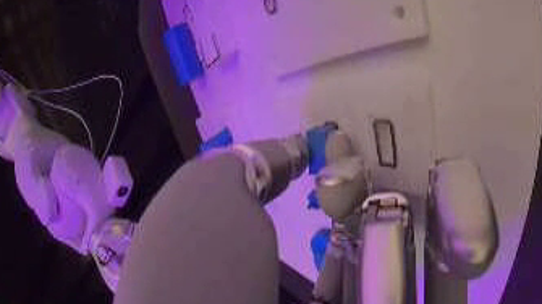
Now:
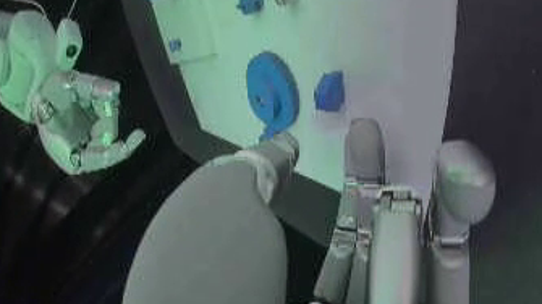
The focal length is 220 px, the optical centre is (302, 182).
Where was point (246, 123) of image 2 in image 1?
[305, 261]
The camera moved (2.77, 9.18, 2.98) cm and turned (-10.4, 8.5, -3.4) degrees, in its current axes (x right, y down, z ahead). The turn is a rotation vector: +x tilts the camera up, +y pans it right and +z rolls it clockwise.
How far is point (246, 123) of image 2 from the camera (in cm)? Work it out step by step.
Match in image 1: (305, 261)
Lens distortion: too large to triangulate
Estimated depth ≈ 27.3 cm
